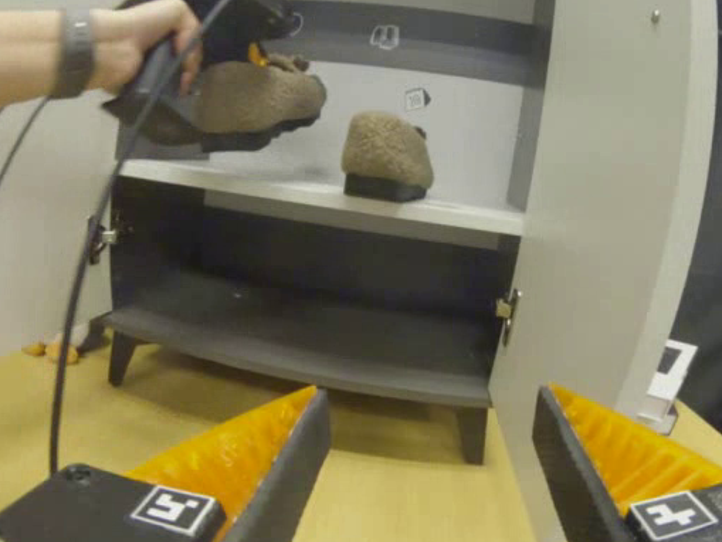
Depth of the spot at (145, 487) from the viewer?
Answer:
8.1 centimetres
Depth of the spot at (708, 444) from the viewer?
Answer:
45.0 centimetres
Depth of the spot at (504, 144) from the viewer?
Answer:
62.5 centimetres
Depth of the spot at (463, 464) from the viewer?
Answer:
46.2 centimetres
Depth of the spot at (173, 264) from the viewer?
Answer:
64.3 centimetres
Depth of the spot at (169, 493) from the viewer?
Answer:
8.1 centimetres
